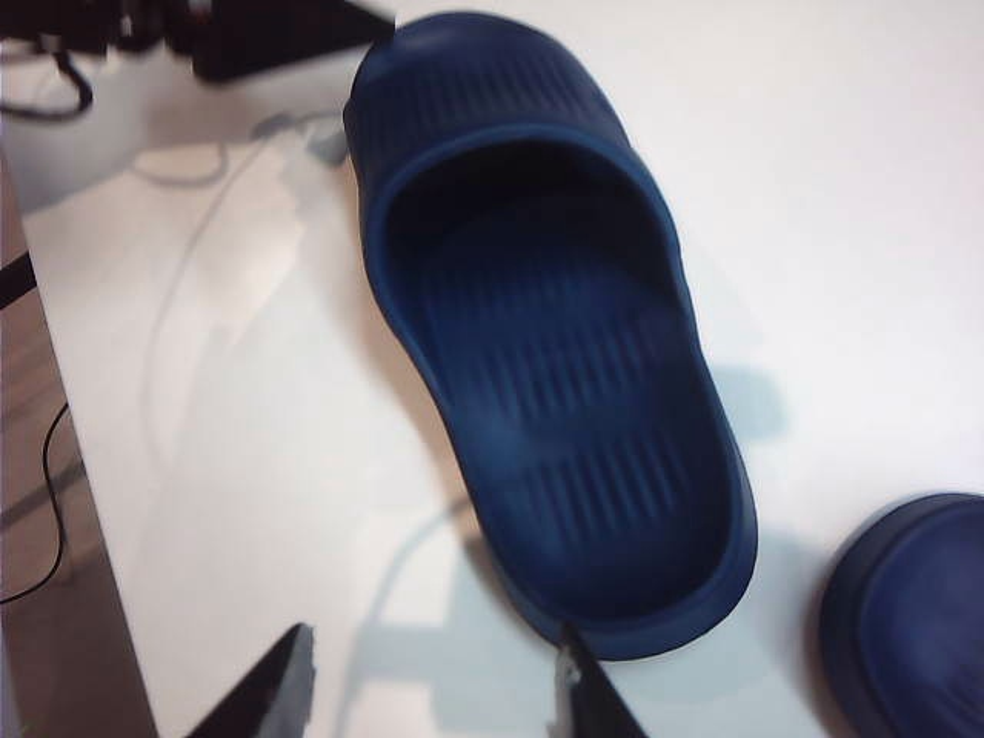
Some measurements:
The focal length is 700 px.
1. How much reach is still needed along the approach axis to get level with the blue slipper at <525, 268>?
Roughly 17.7cm.
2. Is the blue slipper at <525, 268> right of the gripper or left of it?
Right.
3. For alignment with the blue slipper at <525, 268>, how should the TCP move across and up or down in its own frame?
Right by 1.4cm; down by 2.2cm.
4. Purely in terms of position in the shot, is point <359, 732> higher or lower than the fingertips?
Lower.
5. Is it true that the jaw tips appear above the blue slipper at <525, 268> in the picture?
No.
